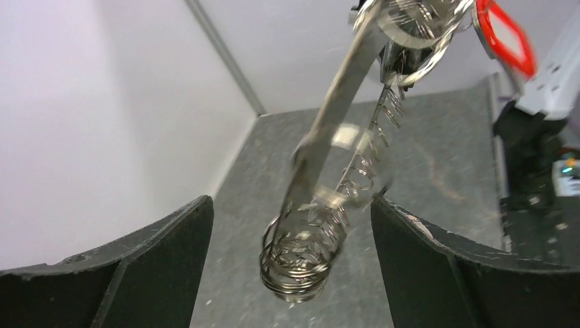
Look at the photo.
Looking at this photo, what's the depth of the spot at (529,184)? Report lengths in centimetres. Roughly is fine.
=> 52 centimetres
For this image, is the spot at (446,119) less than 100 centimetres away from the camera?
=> yes
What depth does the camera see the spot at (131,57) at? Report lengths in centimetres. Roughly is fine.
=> 70 centimetres
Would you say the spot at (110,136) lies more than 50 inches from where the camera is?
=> no
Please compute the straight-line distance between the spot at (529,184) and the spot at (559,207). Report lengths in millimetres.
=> 53 millimetres
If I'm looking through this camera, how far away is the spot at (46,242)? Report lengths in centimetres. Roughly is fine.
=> 55 centimetres
